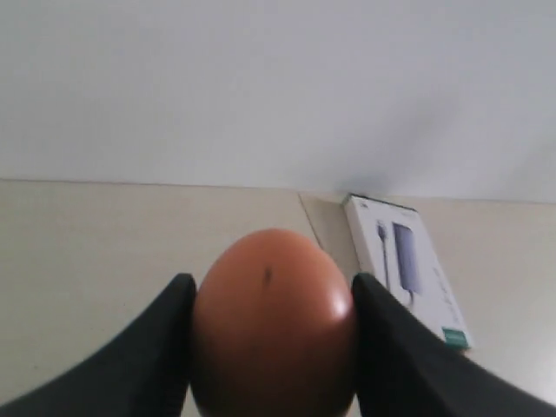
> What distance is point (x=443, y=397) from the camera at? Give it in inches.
2.6 in
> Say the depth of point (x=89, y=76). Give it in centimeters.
35.6 cm
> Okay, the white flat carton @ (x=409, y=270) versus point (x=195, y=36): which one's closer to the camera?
point (x=195, y=36)
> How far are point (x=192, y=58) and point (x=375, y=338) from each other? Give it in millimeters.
324 mm
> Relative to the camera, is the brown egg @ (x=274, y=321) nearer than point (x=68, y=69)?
yes
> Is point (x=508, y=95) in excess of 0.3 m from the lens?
yes
